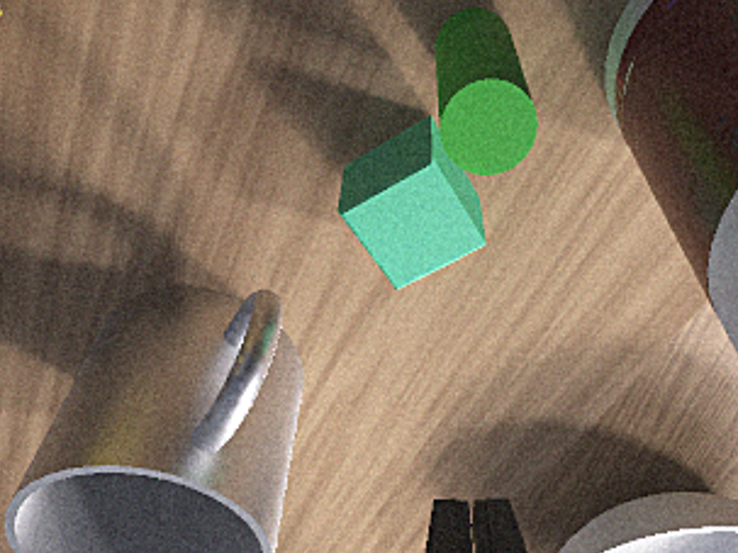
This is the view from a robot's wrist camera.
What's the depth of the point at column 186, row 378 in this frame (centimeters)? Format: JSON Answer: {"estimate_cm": 24.1}
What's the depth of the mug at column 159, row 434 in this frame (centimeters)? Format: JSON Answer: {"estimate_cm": 21.8}
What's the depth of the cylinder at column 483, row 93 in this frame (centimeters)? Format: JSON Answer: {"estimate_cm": 17.4}
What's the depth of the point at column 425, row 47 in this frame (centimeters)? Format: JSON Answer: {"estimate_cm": 22.9}
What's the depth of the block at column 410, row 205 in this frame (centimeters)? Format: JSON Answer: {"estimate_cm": 22.0}
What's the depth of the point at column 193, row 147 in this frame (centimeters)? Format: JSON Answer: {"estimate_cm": 25.1}
